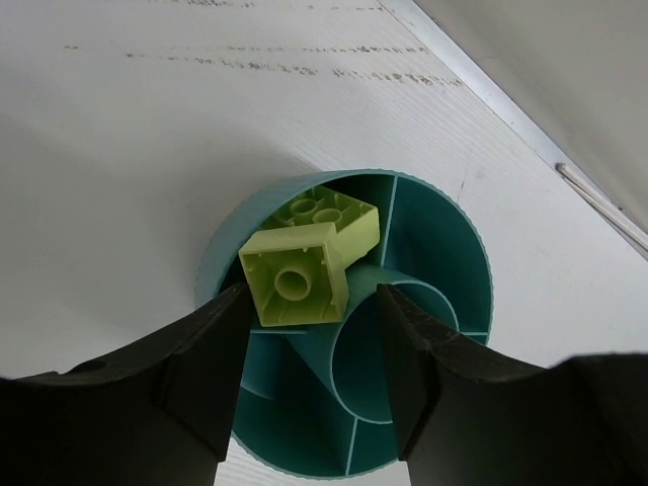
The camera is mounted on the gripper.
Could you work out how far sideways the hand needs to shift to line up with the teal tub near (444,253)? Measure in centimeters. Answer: right: 7.3 centimetres
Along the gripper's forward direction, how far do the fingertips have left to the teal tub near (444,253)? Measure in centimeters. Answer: 5.7 centimetres
